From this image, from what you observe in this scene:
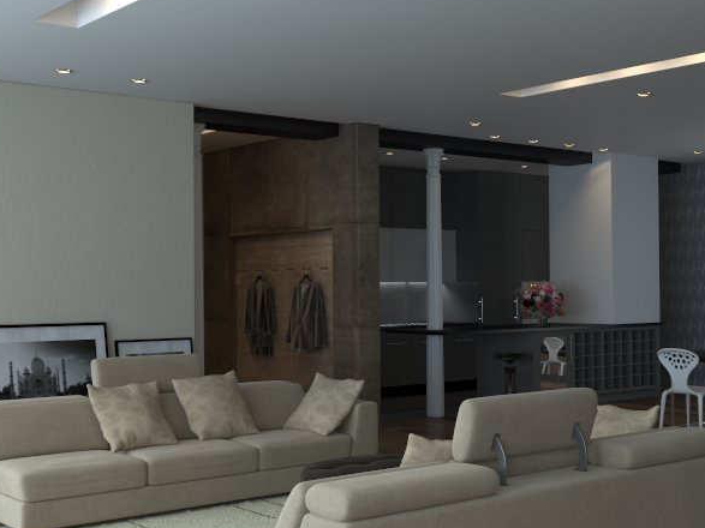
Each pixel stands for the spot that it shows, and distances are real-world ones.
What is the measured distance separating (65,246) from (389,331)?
14.0 ft

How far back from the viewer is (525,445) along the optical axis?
4.48m

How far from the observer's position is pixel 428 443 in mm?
4376

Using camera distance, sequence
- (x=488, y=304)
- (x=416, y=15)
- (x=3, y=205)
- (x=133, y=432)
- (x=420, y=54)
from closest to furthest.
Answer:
(x=416, y=15), (x=133, y=432), (x=420, y=54), (x=3, y=205), (x=488, y=304)

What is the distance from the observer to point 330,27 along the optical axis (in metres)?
6.53

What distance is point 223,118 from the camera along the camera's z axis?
9.72 m

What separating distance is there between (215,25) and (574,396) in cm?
329

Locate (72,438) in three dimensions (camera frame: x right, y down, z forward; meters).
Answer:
(-1.75, 1.09, 6.71)

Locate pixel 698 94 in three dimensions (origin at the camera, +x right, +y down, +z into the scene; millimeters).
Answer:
(2891, -1420, 8821)

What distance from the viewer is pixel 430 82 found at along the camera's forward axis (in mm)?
8288

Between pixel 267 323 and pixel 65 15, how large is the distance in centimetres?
556

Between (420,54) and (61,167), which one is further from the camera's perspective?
(61,167)

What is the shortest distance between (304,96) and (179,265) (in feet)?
5.83

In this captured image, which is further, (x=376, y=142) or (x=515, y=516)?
(x=376, y=142)

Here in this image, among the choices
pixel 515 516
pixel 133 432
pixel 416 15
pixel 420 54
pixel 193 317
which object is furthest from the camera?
pixel 193 317

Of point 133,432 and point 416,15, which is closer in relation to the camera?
point 416,15

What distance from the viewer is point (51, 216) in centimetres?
840

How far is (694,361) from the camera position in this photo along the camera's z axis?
9385mm

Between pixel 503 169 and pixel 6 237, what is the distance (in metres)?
7.95

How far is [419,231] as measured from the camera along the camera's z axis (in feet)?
47.0

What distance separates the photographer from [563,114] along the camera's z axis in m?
9.86

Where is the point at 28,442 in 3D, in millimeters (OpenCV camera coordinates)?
(-1969, 1084, 6534)

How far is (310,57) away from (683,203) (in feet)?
26.6
